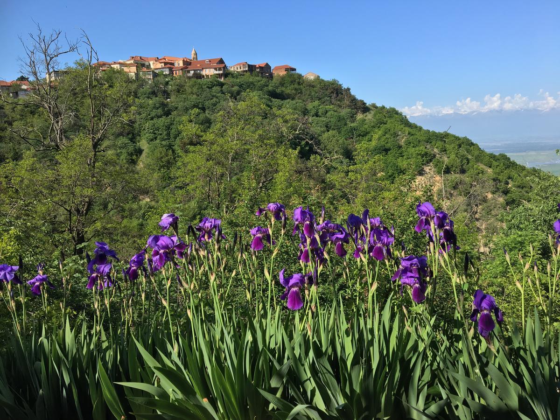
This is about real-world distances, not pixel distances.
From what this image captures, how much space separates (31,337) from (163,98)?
48378mm

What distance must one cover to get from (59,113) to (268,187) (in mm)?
10101

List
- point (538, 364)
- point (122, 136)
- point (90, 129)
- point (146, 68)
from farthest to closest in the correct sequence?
1. point (146, 68)
2. point (122, 136)
3. point (90, 129)
4. point (538, 364)

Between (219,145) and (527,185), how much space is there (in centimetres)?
3199

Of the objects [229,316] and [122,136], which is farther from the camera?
[122,136]

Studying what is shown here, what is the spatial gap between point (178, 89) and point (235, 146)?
34930 millimetres

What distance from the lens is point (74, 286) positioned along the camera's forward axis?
16.8 ft

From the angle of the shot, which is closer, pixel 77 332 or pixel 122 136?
pixel 77 332

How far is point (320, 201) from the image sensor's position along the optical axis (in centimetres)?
849

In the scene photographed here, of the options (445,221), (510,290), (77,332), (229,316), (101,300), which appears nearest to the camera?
(445,221)

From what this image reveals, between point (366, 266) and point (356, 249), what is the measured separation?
0.25 meters

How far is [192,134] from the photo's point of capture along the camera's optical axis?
65.1ft

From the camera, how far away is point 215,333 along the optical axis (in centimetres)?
196

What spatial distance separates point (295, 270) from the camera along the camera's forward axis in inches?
208

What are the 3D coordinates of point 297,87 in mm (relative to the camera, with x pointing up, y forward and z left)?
(19840, 62938, -2845)

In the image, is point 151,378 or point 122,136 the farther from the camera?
point 122,136

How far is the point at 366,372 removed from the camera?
157cm

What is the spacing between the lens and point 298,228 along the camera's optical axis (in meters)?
2.29

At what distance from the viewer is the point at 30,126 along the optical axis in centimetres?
2295

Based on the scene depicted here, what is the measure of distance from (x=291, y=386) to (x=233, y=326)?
0.54 m

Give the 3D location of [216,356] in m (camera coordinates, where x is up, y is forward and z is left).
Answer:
(-0.66, 1.74, 0.28)

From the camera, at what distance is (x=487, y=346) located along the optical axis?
1.84 meters

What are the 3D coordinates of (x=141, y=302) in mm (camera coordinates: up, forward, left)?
(-872, 3664, 1310)
